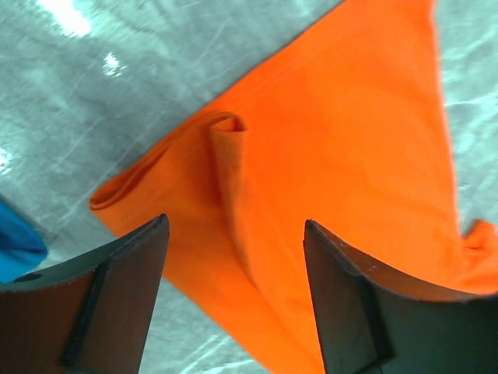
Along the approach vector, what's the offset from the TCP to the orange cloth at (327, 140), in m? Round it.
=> 0.11m
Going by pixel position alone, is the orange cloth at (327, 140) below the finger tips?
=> no
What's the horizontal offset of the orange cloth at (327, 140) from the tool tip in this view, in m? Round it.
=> 0.07m right
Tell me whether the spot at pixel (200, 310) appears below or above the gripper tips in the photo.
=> below
